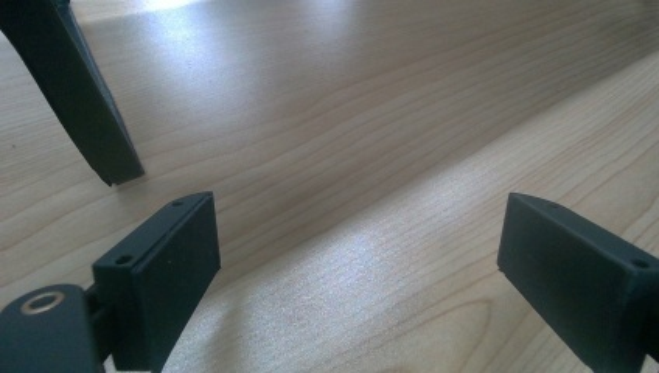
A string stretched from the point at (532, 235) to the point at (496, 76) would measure 6.3 inches.
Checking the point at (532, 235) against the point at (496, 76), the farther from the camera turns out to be the point at (496, 76).
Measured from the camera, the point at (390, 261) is 5.0 inches away.
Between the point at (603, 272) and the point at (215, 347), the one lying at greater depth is the point at (215, 347).
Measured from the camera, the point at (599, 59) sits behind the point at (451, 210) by 3.5 inches.
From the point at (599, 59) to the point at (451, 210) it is 7.4 inches.
